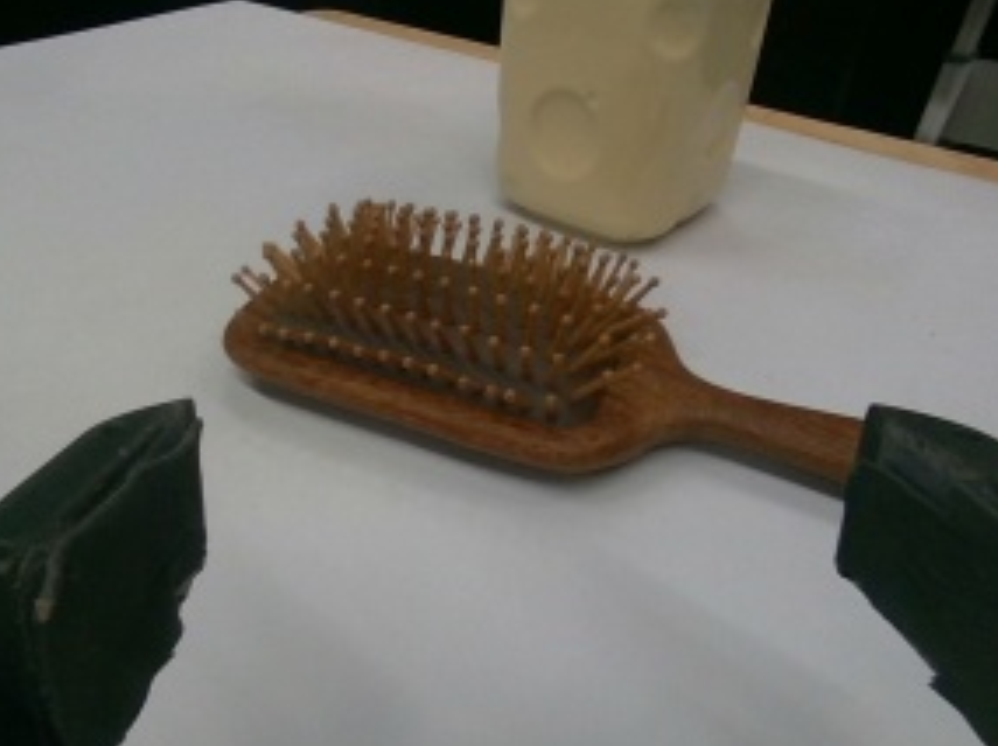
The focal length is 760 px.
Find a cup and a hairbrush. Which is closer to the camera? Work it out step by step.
Cup: at (632, 92), depth ~ 26.4 cm
Hairbrush: at (474, 337), depth ~ 20.7 cm
Compare the depths: 20.7 < 26.4
Closer to the camera: hairbrush
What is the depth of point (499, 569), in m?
0.182
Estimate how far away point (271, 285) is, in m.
0.235
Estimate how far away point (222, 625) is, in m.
0.169
